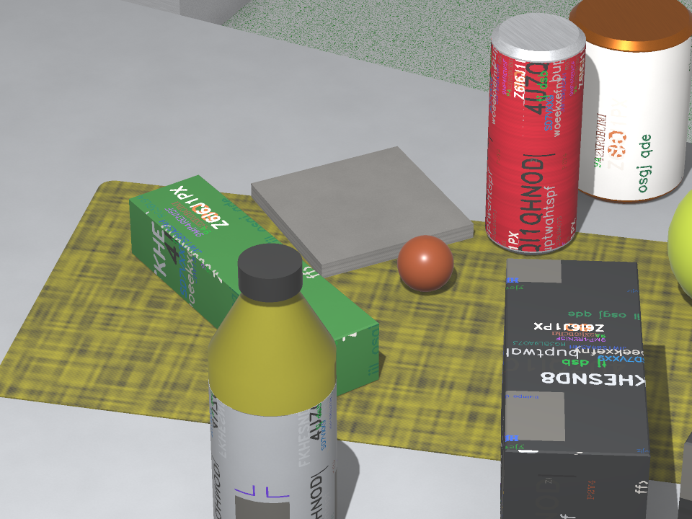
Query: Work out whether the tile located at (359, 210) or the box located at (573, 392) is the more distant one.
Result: tile
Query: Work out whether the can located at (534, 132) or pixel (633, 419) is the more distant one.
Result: can located at (534, 132)
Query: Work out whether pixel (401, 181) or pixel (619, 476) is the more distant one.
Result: pixel (401, 181)
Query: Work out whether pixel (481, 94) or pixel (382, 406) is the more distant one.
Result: pixel (481, 94)
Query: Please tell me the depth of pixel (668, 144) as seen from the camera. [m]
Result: 1.55
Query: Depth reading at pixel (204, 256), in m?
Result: 1.45
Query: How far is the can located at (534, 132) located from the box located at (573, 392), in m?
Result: 0.26
